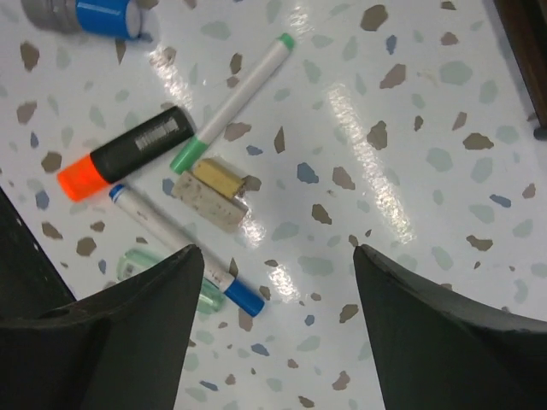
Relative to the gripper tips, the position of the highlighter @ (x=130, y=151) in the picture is higher.
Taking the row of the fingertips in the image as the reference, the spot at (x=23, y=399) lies below it.
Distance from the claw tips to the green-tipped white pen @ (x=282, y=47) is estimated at 5.8 inches.
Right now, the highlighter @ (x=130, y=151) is 5.9 inches from the gripper tips.
